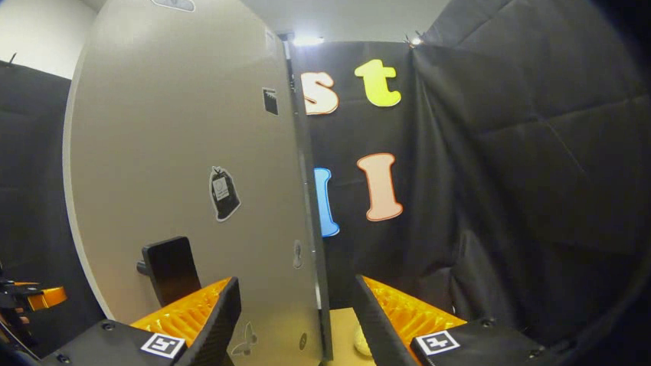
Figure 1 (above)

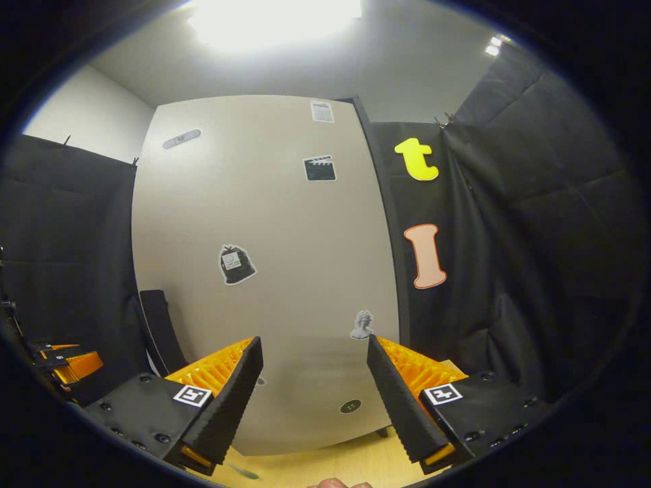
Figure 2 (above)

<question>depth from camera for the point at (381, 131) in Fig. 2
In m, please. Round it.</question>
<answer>Around 1.00 metres</answer>
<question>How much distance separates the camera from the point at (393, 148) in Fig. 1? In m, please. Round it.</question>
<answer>Around 1.04 metres</answer>
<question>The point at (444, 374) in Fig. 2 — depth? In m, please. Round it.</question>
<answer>Around 0.08 metres</answer>
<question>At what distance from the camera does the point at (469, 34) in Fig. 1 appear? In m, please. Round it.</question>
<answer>Around 0.62 metres</answer>
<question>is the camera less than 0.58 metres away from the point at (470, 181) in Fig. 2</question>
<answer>No</answer>
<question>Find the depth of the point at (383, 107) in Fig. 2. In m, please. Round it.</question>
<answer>Around 1.03 metres</answer>
